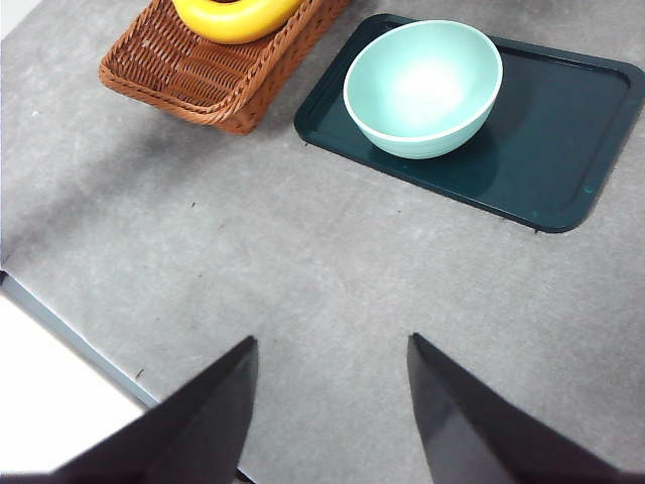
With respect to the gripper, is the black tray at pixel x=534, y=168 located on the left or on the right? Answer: Right.
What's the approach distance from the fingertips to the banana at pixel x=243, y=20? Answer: Approx. 41.3 cm.
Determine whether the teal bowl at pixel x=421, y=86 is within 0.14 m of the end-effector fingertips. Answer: No.
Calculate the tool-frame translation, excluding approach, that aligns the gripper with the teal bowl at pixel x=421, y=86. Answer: Right: 8.0 cm / up: 5.4 cm.
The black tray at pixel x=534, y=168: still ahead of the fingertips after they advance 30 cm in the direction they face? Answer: No.
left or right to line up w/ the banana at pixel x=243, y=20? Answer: Left.
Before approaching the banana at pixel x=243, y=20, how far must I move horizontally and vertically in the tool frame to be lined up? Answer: Left: 8.9 cm / up: 11.3 cm.
